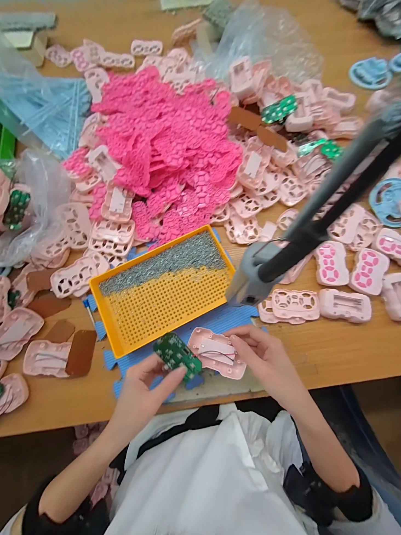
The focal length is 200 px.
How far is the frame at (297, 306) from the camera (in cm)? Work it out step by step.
Edges: (271, 302), (319, 306)
True span ~ 9.2 cm
Apparent span = sqrt((319 - 271)**2 + (306 - 302)**2) = 48 px
Distance = focal length * true span / apparent span = 200 * 9.2 / 48 = 38.3 cm
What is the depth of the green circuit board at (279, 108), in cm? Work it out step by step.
Edges: (262, 121), (297, 103)
True span ~ 8.9 cm
Apparent span = sqrt((297 - 262)**2 + (121 - 103)**2) = 39 px
Distance = focal length * true span / apparent span = 200 * 8.9 / 39 = 45.6 cm
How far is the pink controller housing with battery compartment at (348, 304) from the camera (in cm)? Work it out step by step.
Edges: (318, 302), (371, 310)
True span ~ 10.1 cm
Apparent span = sqrt((371 - 318)**2 + (310 - 302)**2) = 54 px
Distance = focal length * true span / apparent span = 200 * 10.1 / 54 = 37.4 cm
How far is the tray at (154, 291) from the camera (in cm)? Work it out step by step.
Edges: (102, 322), (229, 258)
True span ~ 26.8 cm
Apparent span = sqrt((229 - 102)**2 + (322 - 258)**2) = 142 px
Distance = focal length * true span / apparent span = 200 * 26.8 / 142 = 37.7 cm
